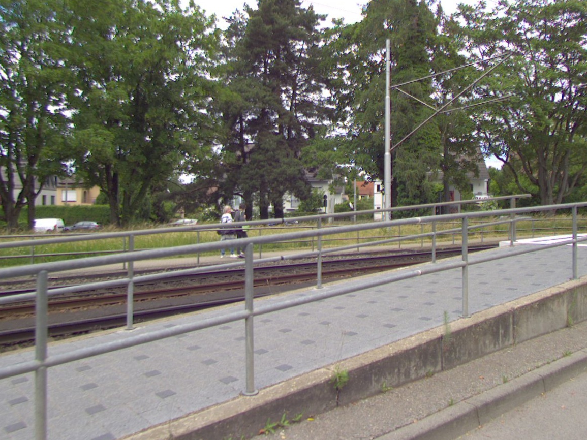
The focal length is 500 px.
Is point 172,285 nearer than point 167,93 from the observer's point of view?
Yes

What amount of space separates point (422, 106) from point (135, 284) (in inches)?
827

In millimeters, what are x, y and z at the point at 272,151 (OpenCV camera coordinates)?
(-1338, -4246, 32077)

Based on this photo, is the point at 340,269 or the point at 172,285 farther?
the point at 340,269

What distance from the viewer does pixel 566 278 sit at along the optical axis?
235 inches

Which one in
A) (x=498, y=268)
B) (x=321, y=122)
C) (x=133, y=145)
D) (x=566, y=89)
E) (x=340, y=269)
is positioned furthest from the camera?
(x=321, y=122)

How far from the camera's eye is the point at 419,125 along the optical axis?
2681cm

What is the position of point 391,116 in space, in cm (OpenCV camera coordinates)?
(526, -538, 2705)

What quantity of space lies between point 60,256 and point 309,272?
7.46 metres

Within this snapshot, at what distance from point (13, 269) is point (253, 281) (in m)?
6.55

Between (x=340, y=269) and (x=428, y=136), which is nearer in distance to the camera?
(x=340, y=269)

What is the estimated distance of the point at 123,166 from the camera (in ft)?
81.0

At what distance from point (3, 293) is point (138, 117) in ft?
62.2

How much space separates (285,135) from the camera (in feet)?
125

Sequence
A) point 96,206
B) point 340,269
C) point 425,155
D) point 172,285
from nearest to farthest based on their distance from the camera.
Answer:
point 172,285 < point 340,269 < point 425,155 < point 96,206

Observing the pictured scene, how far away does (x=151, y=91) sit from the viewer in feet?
82.1

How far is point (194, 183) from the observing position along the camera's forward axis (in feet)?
127

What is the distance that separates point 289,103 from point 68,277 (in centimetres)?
2689

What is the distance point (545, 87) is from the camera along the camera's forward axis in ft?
116

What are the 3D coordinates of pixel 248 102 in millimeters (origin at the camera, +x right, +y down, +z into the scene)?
(-2847, -7153, 31665)

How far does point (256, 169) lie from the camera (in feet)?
105

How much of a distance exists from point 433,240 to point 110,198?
17730mm

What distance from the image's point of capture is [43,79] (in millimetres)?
18888
